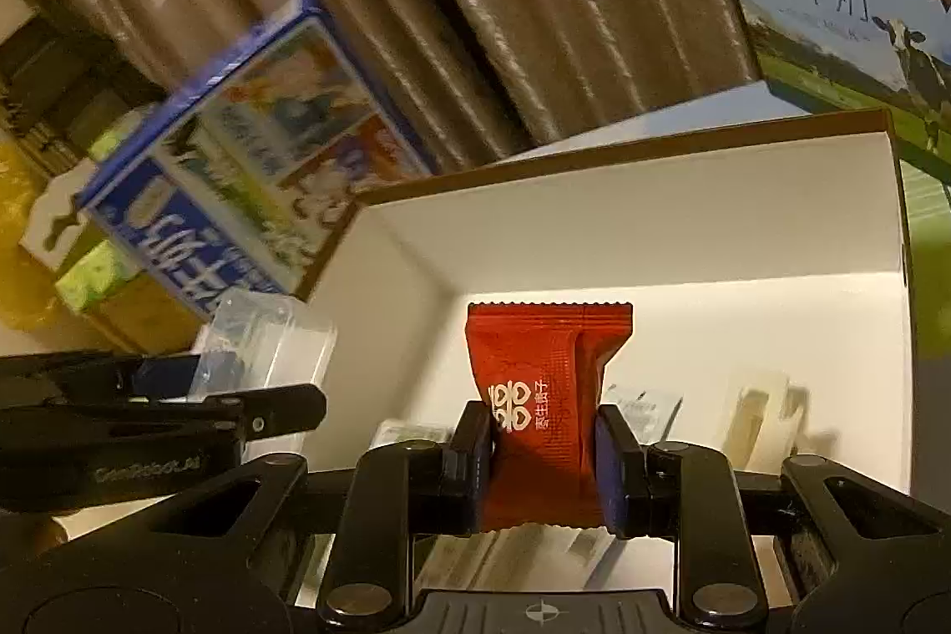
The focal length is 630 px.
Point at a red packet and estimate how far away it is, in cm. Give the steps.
Pixel: (535, 357)
Edge pixels: (548, 304), (548, 523)
Size in pixels = 523 - 304 = 219 px
Actual size ≈ 5.3 cm
Depth = focal length × actual size / size in pixels = 630 × 5.3 / 219 = 15.2 cm
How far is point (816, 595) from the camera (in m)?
0.056
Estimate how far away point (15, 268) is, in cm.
114.4
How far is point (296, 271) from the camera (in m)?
0.565
